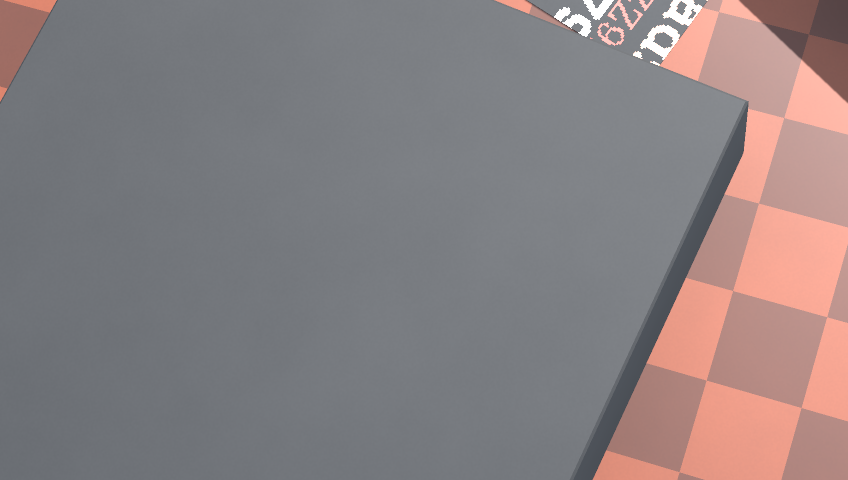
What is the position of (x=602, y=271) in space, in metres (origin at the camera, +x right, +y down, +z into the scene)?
(0.050, 0.009, 0.560)

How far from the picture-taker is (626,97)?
574 mm

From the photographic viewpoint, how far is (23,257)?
58.2 centimetres

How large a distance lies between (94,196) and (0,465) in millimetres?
83

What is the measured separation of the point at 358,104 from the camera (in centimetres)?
58.3

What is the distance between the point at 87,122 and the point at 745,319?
206mm

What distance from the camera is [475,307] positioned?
56.1cm

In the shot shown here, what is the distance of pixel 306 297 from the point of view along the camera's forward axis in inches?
22.35

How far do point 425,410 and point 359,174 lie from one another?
0.073 metres

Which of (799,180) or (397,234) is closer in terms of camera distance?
(397,234)

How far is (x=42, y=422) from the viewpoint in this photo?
566mm

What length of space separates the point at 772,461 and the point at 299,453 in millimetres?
141

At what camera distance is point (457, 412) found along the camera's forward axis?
55.3cm

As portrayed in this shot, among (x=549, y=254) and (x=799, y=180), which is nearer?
(x=549, y=254)

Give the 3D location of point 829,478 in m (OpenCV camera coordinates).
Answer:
(0.119, 0.070, 0.581)

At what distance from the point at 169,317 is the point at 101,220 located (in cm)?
3.7

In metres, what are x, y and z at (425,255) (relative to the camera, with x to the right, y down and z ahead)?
(0.000, 0.004, 0.567)

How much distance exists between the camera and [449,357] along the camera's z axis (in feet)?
1.829

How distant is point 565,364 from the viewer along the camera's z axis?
1.814ft

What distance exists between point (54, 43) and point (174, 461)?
136 mm
